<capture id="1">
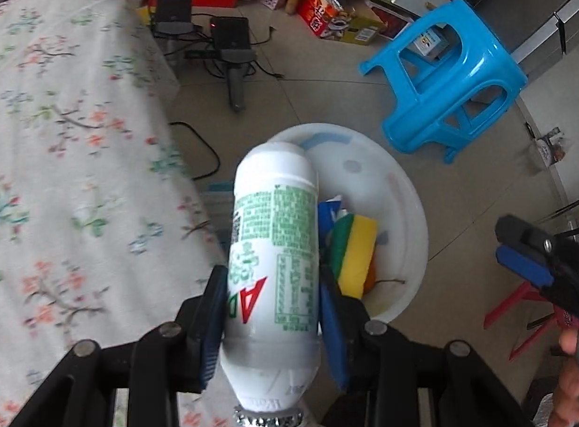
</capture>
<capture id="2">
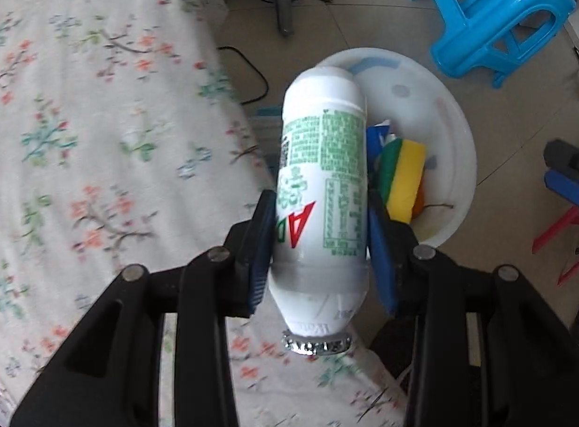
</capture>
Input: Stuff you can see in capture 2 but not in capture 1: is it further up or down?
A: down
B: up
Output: A
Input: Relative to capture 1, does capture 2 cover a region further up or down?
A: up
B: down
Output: B
